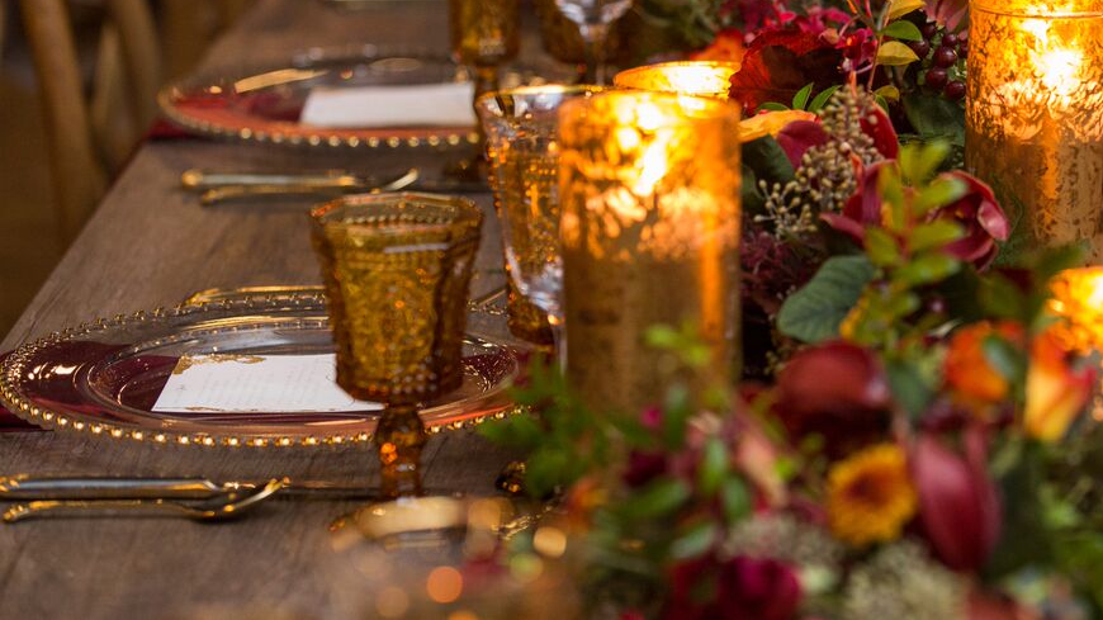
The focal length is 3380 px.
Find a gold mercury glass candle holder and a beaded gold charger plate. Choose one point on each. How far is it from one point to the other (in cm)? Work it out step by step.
Gold mercury glass candle holder: at (647, 237), depth ≈ 183.1 cm
Beaded gold charger plate: at (330, 71), depth ≈ 304.3 cm
Gap across the image ≈ 35.6 cm
Depth gap = 304.3 - 183.1 = 121.2 cm
Distance = √(gap across the image² + depth gap²) = √(35.6² + 121.2²) = 126.3 cm
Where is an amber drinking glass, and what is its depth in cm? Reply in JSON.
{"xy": [398, 311], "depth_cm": 189.8}
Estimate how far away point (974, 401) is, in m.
1.666
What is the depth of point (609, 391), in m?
1.854
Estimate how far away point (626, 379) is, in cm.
185.1
